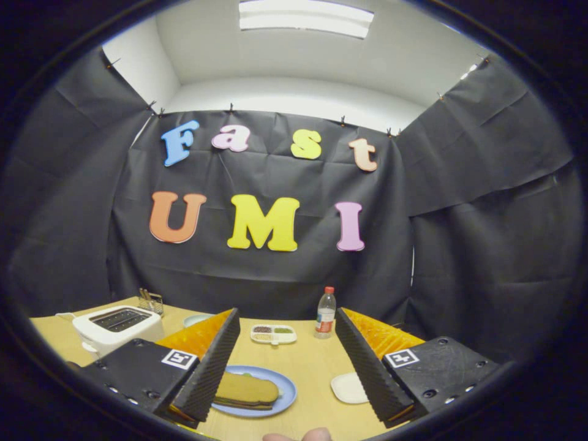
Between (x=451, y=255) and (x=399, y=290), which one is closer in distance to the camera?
(x=451, y=255)

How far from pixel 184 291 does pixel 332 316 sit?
2.380 ft

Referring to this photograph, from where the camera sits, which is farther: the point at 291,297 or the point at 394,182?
the point at 394,182

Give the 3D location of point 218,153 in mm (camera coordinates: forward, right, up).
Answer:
(1044, -442, 456)

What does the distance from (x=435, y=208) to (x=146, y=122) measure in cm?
190.5

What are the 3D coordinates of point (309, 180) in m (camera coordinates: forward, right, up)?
(1.090, 0.088, 0.255)

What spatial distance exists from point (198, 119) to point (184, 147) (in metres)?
0.27

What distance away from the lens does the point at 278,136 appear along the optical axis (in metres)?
1.11

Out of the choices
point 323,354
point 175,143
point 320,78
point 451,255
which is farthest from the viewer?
point 320,78

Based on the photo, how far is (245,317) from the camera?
33.22 inches

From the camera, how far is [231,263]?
91.2 centimetres

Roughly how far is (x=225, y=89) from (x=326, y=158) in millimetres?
1391

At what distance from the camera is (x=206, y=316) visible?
2.101 ft

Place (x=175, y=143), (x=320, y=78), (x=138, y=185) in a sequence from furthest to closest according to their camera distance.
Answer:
(x=320, y=78) > (x=175, y=143) > (x=138, y=185)

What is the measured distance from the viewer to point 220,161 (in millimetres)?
1036

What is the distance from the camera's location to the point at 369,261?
1020mm

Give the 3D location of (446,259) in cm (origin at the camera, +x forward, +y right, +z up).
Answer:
(75.2, 76.7, -22.0)

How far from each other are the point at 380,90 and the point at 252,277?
98.10 inches

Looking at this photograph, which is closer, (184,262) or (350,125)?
(184,262)

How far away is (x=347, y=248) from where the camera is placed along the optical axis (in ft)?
3.33

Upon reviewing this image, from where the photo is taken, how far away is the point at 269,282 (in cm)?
91.2

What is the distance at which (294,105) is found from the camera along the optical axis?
1.24 metres

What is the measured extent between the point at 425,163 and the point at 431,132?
0.24 m
